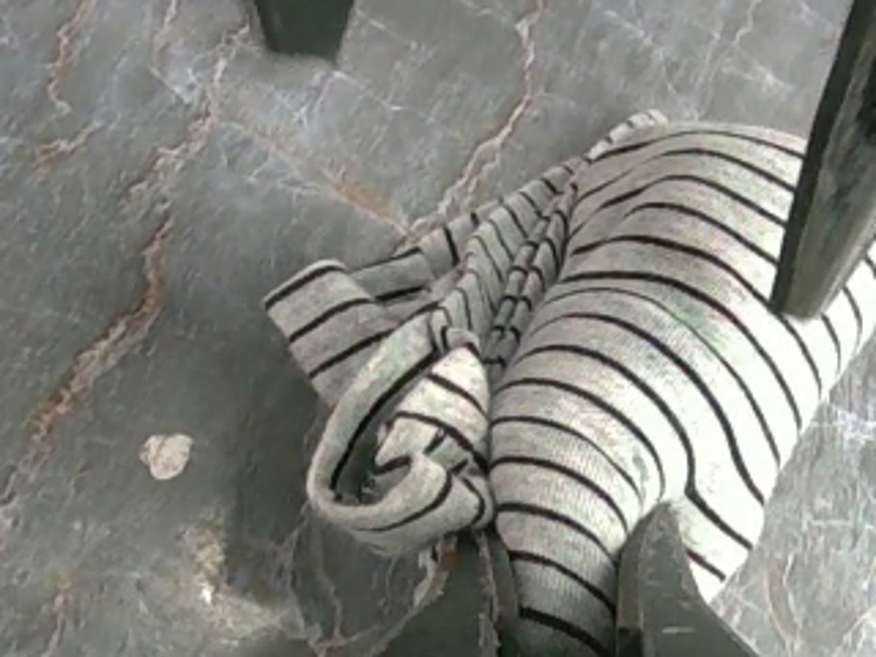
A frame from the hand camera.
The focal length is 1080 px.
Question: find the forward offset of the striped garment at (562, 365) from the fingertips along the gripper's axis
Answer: 0.011 metres

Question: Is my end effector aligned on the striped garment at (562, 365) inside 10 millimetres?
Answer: no

